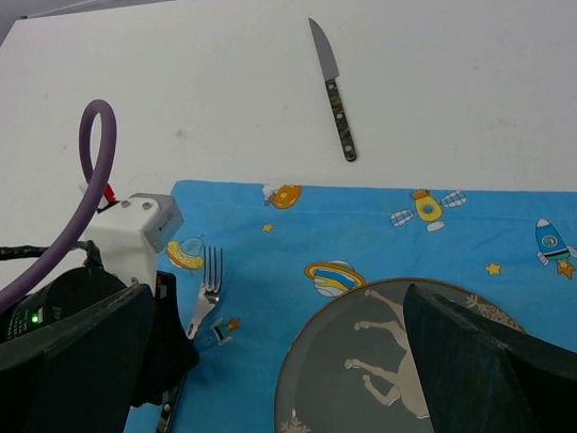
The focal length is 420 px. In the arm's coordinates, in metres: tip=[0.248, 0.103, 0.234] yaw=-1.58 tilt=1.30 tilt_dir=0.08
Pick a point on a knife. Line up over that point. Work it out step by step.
Knife: pixel (325, 54)
Spot straight below the gripper: (363, 370)
Gap right in the image: about -0.016 m
Gap up in the image: about 0.371 m
Image right, in the arm's axes = (cos(yaw), sin(yaw)) = (cos(-1.58), sin(-1.58)) = (-0.009, -1.000)
Image up, in the arm's axes = (-sin(yaw), cos(yaw)) = (1.000, -0.009)
Move = gap right * image right + gap up * image up = -0.016 * (-0.009, -1.000) + 0.371 * (1.000, -0.009) = (0.371, 0.013) m
Goal = tip + move = (0.248, 0.103) + (0.371, 0.013) = (0.619, 0.116) m
Length of the move = sqrt(0.371^2 + 0.013^2) = 0.371 m
Lined up before moving (within 0.02 m)? 0.371 >= 0.02, so no
